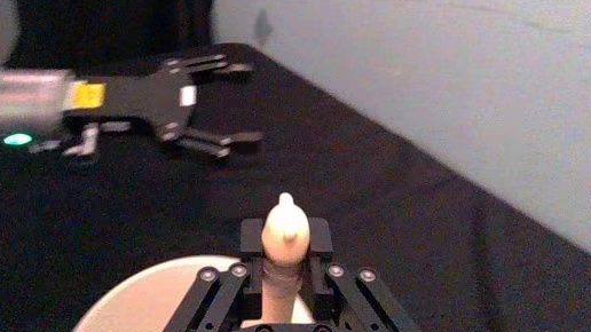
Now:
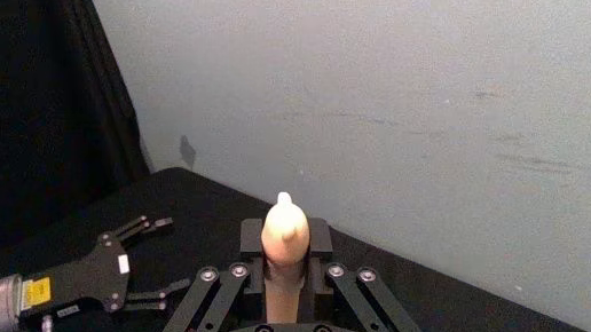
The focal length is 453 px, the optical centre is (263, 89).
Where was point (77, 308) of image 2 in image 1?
[128, 126]
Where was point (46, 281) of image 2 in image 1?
[99, 87]
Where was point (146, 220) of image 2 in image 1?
[221, 60]
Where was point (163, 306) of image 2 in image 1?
[224, 153]
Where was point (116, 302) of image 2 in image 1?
[172, 132]
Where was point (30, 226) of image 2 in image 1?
[85, 62]
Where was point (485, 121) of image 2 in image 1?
out of view
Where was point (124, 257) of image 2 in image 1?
[190, 88]
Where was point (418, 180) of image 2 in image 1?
[561, 109]
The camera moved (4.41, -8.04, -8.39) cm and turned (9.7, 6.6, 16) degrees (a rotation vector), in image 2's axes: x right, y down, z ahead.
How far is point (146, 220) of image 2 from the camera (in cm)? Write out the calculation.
Same point in image 1: (221, 60)
Lens distortion: small
Corrected for the turn = (221, 60) rotated by (-9.7, -6.6, -16) degrees = (172, 157)
Disparity in y = 157 - 220 = -63 px
Pixels from centre = 157 - 89 = 68 px
Depth = (focal length * move down - pixels from centre * move ahead) / disparity = (453 * (-8.04) - 68 * (-8.39)) / (-63) = (-3642.12 - (-570.52)) / (-63) = -3071.6 / (-63) = 48.8 cm
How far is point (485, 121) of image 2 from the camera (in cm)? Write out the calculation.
Same point in image 1: out of view, so can't triangulate
Depth ≈ 40.7 cm
